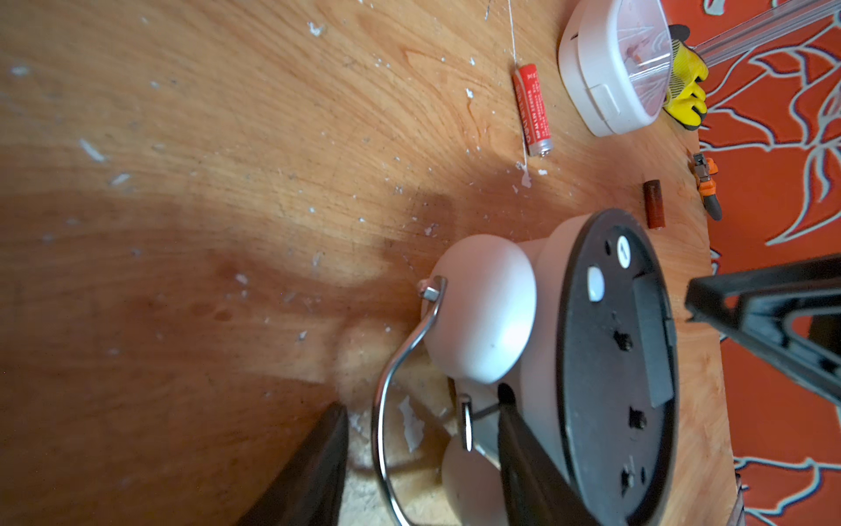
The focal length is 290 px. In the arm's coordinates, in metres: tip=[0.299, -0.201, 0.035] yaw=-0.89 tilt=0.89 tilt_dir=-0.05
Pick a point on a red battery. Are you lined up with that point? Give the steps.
Red battery: at (527, 83)
Going straight down, the gripper lands at: (393, 405)
Error right in the image ~ 0.081 m
Error up in the image ~ 0.154 m
Image right, in the arm's axes = (cos(yaw), sin(yaw)) = (cos(-0.89), sin(-0.89)) = (0.629, -0.777)
Image up, in the arm's axes = (-sin(yaw), cos(yaw)) = (0.777, 0.629)
Move = error right * image right + error up * image up = 0.081 * (0.629, -0.777) + 0.154 * (0.777, 0.629) = (0.171, 0.034) m
Target = tip + move = (0.299, -0.201) + (0.171, 0.034) = (0.470, -0.167) m
Distance to move = sqrt(0.171**2 + 0.034**2) = 0.174 m
Lined up (within 0.02 m)? 0.174 >= 0.02, so no
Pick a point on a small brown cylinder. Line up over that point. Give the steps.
Small brown cylinder: at (655, 216)
Going straight down, the gripper lands at: (393, 405)
Error right in the image ~ 0.313 m
Error up in the image ~ 0.117 m
Image right, in the arm's axes = (cos(yaw), sin(yaw)) = (cos(-0.89), sin(-0.89)) = (0.629, -0.777)
Image up, in the arm's axes = (-sin(yaw), cos(yaw)) = (0.777, 0.629)
Move = error right * image right + error up * image up = 0.313 * (0.629, -0.777) + 0.117 * (0.777, 0.629) = (0.288, -0.170) m
Target = tip + move = (0.299, -0.201) + (0.288, -0.170) = (0.587, -0.371) m
Distance to move = sqrt(0.288**2 + (-0.170)**2) = 0.334 m
Lined up already (within 0.02 m)? 0.334 >= 0.02, so no
